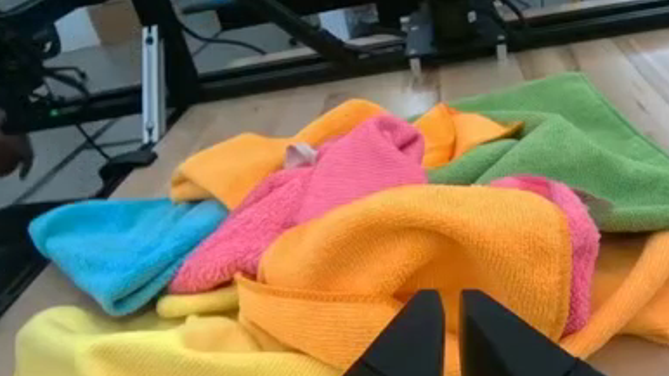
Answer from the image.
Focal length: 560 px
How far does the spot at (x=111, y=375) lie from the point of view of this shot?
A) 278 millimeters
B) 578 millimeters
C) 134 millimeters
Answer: A
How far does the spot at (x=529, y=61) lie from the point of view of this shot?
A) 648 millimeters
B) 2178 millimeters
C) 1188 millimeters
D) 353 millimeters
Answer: A
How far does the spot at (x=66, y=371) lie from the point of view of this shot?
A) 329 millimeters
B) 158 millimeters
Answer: A
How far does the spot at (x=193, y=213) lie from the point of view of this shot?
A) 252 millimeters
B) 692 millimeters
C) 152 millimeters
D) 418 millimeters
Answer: D
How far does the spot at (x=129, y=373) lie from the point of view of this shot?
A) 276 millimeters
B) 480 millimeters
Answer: A
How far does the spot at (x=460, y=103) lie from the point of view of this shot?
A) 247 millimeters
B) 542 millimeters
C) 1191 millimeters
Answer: B
